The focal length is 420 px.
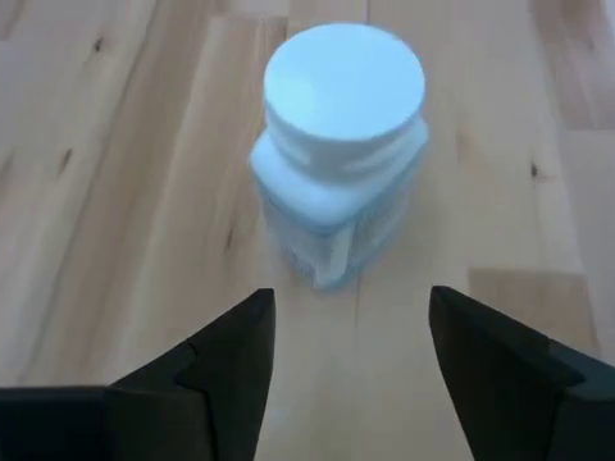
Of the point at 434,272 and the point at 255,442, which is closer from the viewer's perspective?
the point at 255,442

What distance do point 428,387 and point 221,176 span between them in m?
0.121

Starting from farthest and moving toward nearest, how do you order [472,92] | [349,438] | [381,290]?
[472,92] → [381,290] → [349,438]

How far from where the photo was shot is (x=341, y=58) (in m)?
0.100

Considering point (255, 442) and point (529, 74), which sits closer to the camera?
point (255, 442)

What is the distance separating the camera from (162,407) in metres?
0.047

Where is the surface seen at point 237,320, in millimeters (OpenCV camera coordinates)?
(-14, 18, 84)

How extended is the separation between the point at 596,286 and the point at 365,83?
129mm

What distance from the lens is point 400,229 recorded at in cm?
17.2

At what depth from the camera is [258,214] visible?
0.581ft

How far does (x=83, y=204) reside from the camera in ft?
0.597

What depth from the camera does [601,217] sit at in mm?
171

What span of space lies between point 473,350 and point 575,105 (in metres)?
0.175

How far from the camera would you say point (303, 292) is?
16.1cm

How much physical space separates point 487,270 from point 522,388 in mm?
105

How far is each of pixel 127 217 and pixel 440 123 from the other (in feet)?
0.486

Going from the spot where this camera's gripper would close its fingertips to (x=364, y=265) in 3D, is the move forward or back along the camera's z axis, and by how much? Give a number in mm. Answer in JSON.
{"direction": "forward", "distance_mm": 55}

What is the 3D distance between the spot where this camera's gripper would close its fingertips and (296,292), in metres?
0.055

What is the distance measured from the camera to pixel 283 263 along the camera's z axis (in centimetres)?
16.7

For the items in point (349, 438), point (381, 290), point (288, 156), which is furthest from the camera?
point (381, 290)

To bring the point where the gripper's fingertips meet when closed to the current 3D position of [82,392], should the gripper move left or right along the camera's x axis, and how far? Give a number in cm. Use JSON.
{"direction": "left", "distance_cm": 3.1}

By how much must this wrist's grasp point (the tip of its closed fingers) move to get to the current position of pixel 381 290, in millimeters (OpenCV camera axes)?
(17, 3, 51)

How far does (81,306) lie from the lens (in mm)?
161

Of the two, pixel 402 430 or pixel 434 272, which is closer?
pixel 402 430

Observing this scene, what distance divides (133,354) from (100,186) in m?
0.079

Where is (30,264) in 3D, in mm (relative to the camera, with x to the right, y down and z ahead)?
(-113, 14, 170)

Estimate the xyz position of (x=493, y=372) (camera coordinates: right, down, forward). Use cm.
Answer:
(3.3, 2.5, 7.3)
